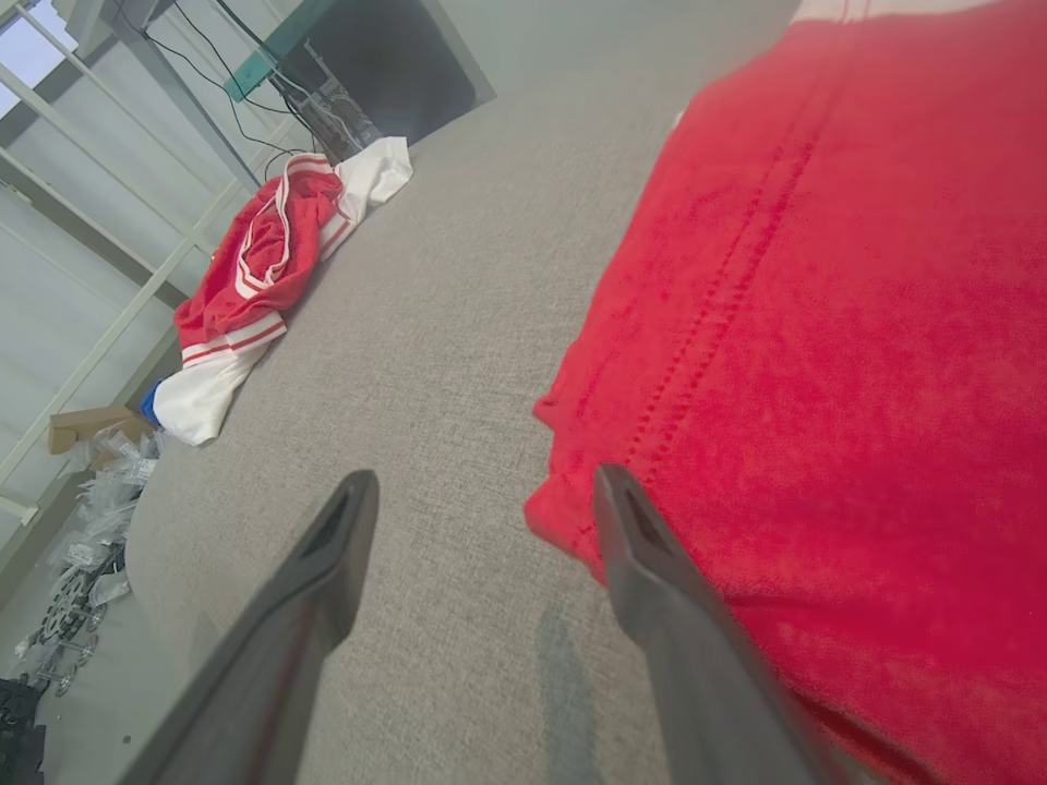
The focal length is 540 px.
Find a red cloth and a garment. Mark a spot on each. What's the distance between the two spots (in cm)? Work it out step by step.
Red cloth: pixel (264, 260), depth ~ 40.8 cm
Garment: pixel (308, 208), depth ~ 41.4 cm
Gap across the image ~ 5.2 cm
Depth gap = 41.4 - 40.8 = 0.6 cm
Total distance = sqrt(gap across the image**2 + depth gap**2) = sqrt(5.2**2 + 0.6**2) = 5.2 cm
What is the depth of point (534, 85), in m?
0.362
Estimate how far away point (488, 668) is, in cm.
14.3
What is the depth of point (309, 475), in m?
0.252
